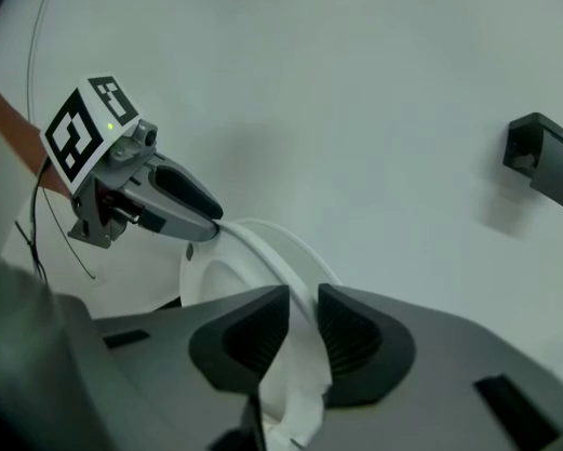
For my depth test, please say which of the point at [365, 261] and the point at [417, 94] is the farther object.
The point at [365, 261].
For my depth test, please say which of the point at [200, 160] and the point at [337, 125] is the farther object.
The point at [200, 160].
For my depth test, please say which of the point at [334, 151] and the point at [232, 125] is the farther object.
The point at [232, 125].
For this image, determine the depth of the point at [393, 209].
Around 33.4 cm.
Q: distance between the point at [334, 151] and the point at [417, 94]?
Around 24.6 cm.
